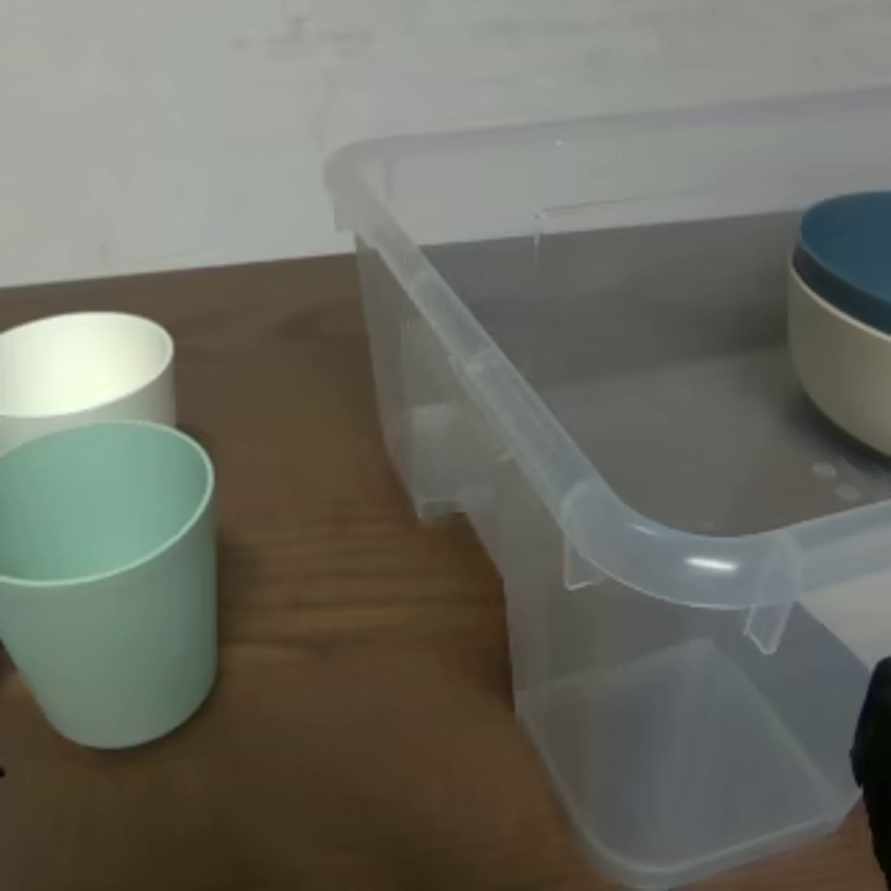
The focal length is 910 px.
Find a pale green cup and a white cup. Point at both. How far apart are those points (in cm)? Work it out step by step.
Pale green cup: at (82, 513), depth ≈ 30.8 cm
White cup: at (76, 371), depth ≈ 36.5 cm
Difference across the image ≈ 5.5 cm
Depth difference = 36.5 − 30.8 = 5.7 cm
Distance = √(difference across the image² + depth difference²) = √(5.5² + 5.7²) = 7.9 cm
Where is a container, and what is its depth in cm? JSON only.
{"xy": [730, 558], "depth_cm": 16.3}
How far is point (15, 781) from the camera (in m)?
0.280
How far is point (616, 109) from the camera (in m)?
0.594
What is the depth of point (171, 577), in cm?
25.5
